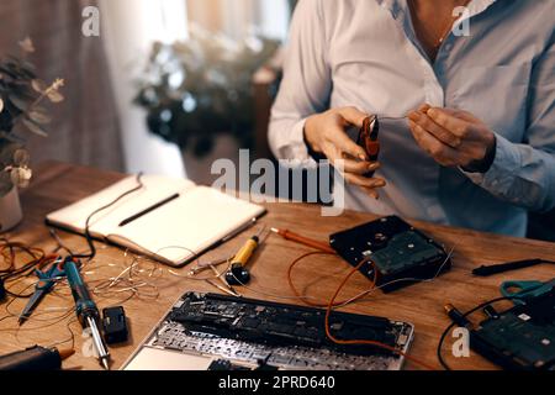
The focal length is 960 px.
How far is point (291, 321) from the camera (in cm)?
115.1
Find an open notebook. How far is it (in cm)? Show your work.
Position in the image: (163, 222)
Opposite edges: (47, 217), (257, 217)
Apparent size = 257 - 47 = 210 px
Real size ≈ 31.0 cm
Distance from the camera = focal length · real size / apparent size = 960 · 31.0 / 210 = 141.7 cm
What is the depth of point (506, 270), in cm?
124.8
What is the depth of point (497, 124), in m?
1.434
